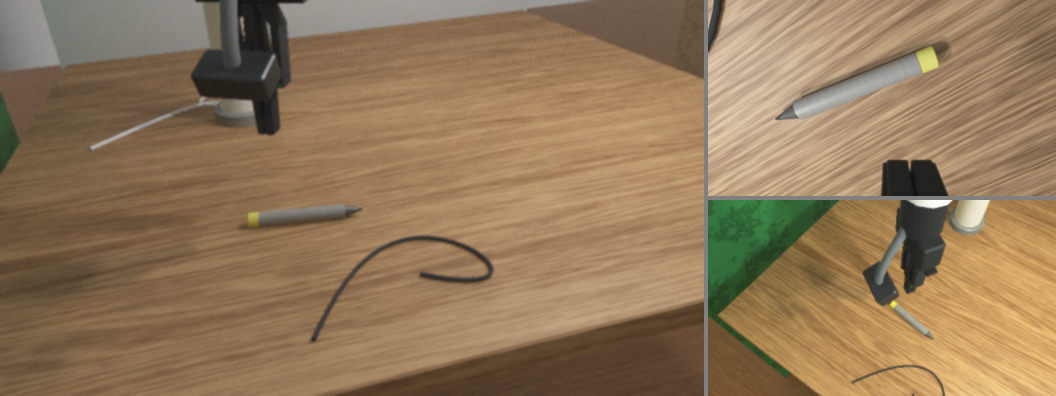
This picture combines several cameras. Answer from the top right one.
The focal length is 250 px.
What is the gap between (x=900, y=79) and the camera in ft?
0.537

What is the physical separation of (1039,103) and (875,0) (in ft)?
0.472

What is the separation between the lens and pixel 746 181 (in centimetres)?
21.2

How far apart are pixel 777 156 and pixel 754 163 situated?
0.069 ft

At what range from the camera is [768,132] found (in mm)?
193

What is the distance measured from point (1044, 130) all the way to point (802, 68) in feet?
0.633

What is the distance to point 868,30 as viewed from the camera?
0.539 ft

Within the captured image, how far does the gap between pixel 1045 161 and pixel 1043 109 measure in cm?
5.2

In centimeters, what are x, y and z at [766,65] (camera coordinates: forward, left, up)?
(17.2, 8.1, 2.3)

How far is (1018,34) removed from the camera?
0.167 meters

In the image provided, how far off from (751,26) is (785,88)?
1.82 inches

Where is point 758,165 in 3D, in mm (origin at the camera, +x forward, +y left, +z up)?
(206, 103, -56)

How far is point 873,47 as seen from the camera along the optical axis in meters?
0.169

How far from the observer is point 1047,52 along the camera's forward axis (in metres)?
0.173

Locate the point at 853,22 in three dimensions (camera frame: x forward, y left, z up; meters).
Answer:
(0.162, 0.019, 0.049)

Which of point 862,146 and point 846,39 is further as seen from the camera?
point 862,146

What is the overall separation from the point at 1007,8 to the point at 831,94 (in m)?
0.129

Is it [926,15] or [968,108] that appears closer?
[926,15]

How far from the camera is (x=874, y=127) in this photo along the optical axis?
7.62 inches

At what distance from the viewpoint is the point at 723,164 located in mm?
205
